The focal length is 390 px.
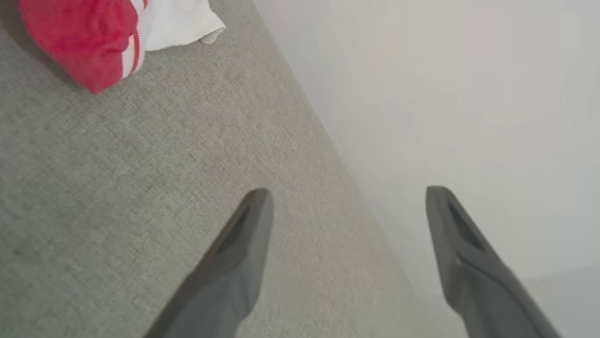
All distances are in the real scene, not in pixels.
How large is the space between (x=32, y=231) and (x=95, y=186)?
29mm

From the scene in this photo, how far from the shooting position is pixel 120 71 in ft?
0.595

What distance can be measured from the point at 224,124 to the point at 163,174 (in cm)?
6.4

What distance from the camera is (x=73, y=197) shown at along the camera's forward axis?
0.553ft

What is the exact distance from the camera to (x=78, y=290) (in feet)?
0.530

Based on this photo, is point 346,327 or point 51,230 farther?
point 346,327

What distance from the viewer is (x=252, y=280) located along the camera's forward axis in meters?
0.087

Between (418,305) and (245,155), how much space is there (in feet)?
1.187

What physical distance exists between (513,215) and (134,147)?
24.01 inches

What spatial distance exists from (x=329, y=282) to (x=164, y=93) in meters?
0.184

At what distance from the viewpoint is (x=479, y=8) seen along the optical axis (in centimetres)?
43.3

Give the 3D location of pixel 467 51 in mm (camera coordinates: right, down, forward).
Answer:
(214, -151, 469)

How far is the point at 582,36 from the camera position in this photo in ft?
1.349

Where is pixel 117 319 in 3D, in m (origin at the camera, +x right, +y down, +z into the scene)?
(-0.072, 0.060, 0.171)

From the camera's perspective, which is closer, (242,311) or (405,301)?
(242,311)

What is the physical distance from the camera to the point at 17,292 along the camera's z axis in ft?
0.480

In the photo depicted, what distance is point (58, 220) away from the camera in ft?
0.531

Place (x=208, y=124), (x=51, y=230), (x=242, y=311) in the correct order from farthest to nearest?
(x=208, y=124) → (x=51, y=230) → (x=242, y=311)

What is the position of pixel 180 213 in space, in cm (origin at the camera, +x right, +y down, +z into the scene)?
(-6.0, 2.2, 20.8)

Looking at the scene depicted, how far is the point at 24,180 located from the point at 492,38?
48.0cm

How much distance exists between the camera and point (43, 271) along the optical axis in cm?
15.4

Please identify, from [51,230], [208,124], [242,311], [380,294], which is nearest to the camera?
[242,311]

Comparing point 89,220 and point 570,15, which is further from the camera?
point 570,15
